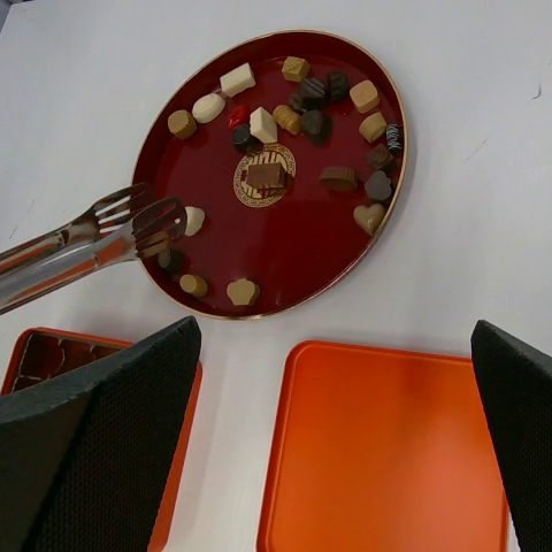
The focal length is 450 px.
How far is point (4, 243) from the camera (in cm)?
57.3
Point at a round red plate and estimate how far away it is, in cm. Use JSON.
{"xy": [298, 244], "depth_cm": 41.7}
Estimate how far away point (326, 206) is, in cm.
41.7
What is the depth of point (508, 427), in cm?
11.6
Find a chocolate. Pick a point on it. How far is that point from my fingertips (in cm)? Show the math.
Where the fingertips would meet: pixel (333, 329), depth: about 14.9 cm
Chocolate: pixel (315, 123), depth: about 42.4 cm
Ahead = object depth - fingertip depth = 42.4 - 14.9 = 27.5 cm
Right of the fingertips: about -2.2 cm
Down from the fingertips: about -16.1 cm
Straight-line distance = sqrt(ahead^2 + right^2 + down^2) = sqrt(27.5^2 + (-2.2)^2 + (-16.1)^2) = 31.9 cm
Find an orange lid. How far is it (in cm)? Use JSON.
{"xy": [382, 465], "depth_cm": 34.5}
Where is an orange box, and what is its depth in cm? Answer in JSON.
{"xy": [39, 344], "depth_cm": 44.7}
